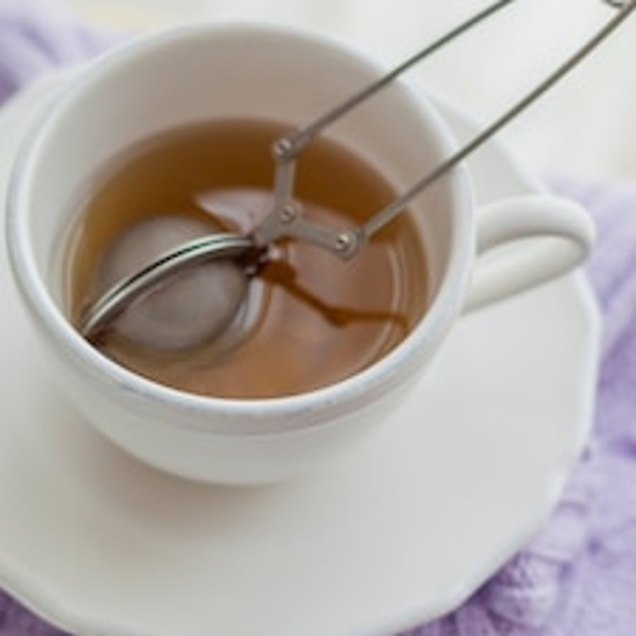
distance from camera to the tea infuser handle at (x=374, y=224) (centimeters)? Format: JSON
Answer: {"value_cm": 62.5}
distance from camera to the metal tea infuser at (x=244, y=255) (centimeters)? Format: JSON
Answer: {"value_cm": 63.1}
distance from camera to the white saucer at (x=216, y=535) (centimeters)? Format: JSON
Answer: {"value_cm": 64.4}
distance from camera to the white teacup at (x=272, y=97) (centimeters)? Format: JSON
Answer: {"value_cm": 64.9}
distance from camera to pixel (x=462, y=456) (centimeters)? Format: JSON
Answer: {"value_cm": 65.3}
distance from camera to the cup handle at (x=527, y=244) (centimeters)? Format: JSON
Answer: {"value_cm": 64.7}
